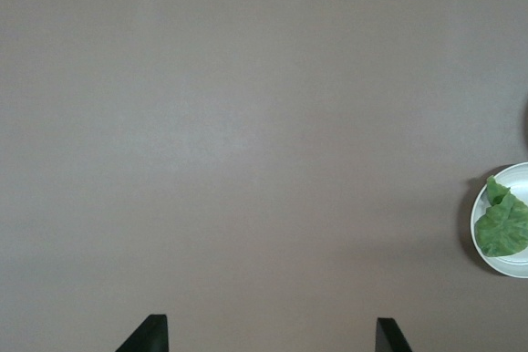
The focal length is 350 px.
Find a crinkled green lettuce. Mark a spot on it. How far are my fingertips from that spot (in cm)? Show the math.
Where the fingertips would meet: pixel (272, 335), depth ≈ 16.4 cm
Crinkled green lettuce: pixel (503, 229), depth ≈ 60.1 cm
Ahead = object depth - fingertip depth = 60.1 - 16.4 = 43.7 cm
Right of the fingertips ≈ 36.9 cm
Down from the fingertips ≈ -1.5 cm
Distance = sqrt(ahead^2 + right^2 + down^2) = sqrt(43.7^2 + 36.9^2 + (-1.5)^2) = 57.2 cm
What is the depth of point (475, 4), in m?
0.575
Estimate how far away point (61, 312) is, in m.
0.672
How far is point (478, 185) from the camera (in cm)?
60.8
